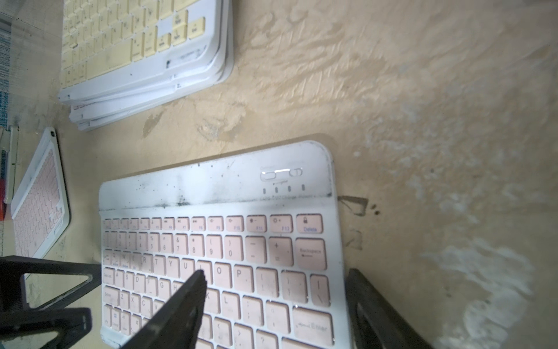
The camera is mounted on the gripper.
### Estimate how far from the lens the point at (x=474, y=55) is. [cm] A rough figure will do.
~8cm

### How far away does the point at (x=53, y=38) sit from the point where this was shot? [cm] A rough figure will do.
~32cm

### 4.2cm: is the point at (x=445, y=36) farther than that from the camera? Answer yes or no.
yes

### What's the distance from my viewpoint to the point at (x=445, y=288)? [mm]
~81mm

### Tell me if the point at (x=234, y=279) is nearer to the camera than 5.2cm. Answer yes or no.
no

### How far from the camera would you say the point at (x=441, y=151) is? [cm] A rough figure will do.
~8cm

